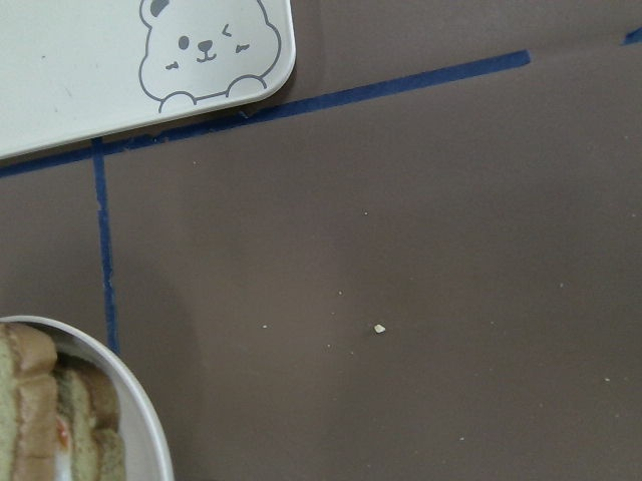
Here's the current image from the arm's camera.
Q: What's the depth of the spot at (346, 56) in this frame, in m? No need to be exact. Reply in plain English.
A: The spot at (346, 56) lies at roughly 0.32 m from the camera.
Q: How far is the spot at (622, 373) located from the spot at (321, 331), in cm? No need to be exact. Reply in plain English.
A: As the crow flies, the spot at (622, 373) to the spot at (321, 331) is 19 cm.
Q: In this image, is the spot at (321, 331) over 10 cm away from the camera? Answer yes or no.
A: Yes
